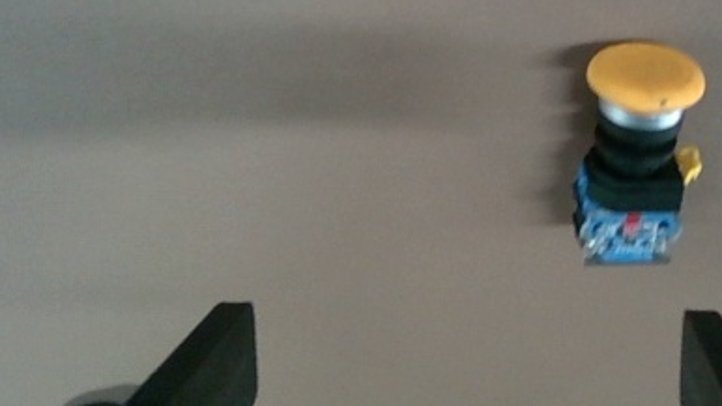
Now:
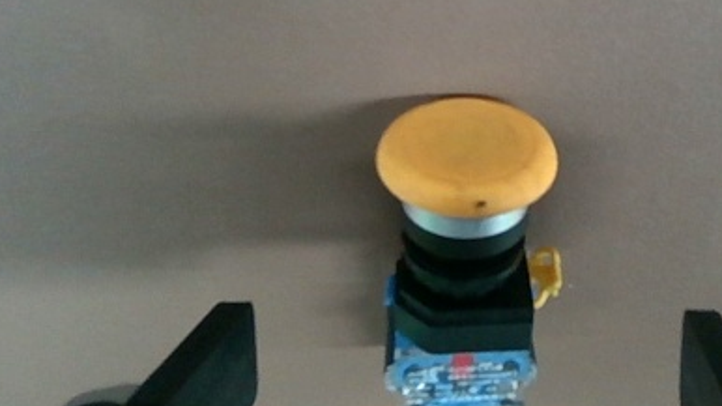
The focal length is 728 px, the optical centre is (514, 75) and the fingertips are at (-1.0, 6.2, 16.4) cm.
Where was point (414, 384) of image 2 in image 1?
[598, 237]
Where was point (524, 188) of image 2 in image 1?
[688, 95]
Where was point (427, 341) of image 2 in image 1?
[610, 203]
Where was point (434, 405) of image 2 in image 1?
[610, 254]
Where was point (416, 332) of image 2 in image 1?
[602, 197]
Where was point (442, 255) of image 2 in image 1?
[624, 141]
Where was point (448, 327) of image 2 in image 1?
[625, 194]
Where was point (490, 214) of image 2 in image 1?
[662, 112]
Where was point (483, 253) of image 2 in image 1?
[653, 142]
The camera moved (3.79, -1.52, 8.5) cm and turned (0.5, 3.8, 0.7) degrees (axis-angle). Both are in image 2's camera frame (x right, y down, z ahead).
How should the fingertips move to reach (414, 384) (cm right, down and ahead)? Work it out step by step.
Match in image 1: (598, 237)
Lens distortion: small
With the camera's turn undone = (598, 237) rotated by (-0.5, -3.8, -0.7) degrees = (551, 242)
Disparity in y = 242 - 384 = -142 px
Pixels from centre = 242 - 75 = 167 px
Depth = (focal length · move down - pixels from centre · move ahead) / disparity = (728 · (-1.52) - 167 · 8.5) / (-142) = (-1106.56 - 1419.5) / (-142) = -2526.06 / (-142) = 17.8 cm
Right of the camera = (x - centre x) · depth / focal length = (414 - 514) · 17.8 / 728 = -2.4 cm
Down from the camera = (y - centre y) · depth / focal length = (384 - 75) · 17.8 / 728 = 7.6 cm
From the fingertips = (right, down, depth) - fingertips = (-2.4, 7.6, 17.8) - (-1.0, 6.2, 16.4) = (-1.4, 1.4, 1.4) cm
Is that point where the fingertips would close? maybe
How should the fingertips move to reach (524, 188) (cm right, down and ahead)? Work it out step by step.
Match in image 1: (688, 95)
Lens distortion: small
With the camera's turn undone = (688, 95) rotated by (-0.5, -3.8, -0.7) degrees = (638, 99)
Disparity in x = 638 - 524 = 114 px
Pixels from centre = 638 - 514 = 124 px
Depth = (focal length · move right - pixels from centre · move ahead) / disparity = (728 · 3.79 - 124 · 8.5) / 114 = (2759.12 - 1054) / 114 = 1705.12 / 114 = 15.0 cm
Right of the camera = (x - centre x) · depth / focal length = (524 - 514) · 15.0 / 728 = 0.2 cm
Down from the camera = (y - centre y) · depth / focal length = (188 - 75) · 15.0 / 728 = 2.3 cm
From the fingertips = (right, down, depth) - fingertips = (0.2, 2.3, 15.0) - (-1.0, 6.2, 16.4) = (1.2, -3.9, -1.4) cm
Is that point where the fingertips would close? no
